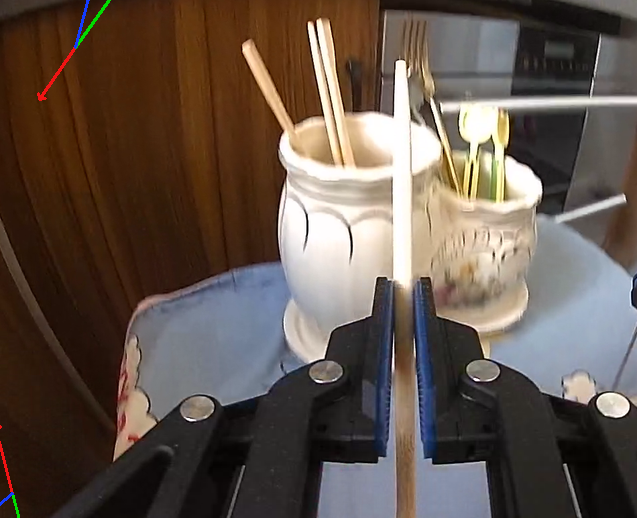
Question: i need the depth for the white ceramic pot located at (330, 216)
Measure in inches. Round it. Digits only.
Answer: 8

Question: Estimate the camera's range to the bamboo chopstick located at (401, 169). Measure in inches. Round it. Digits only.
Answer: 6

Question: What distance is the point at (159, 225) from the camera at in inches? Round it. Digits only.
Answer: 17

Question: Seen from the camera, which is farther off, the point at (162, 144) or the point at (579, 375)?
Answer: point at (162, 144)

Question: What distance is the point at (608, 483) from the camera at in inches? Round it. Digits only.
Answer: 2

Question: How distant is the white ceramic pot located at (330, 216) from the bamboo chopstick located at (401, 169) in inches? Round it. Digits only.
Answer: 2

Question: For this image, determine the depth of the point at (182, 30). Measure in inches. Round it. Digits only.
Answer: 13

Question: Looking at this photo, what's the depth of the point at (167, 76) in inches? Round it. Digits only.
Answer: 14

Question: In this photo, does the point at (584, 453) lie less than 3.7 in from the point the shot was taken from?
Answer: yes

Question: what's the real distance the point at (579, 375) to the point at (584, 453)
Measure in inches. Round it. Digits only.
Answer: 9

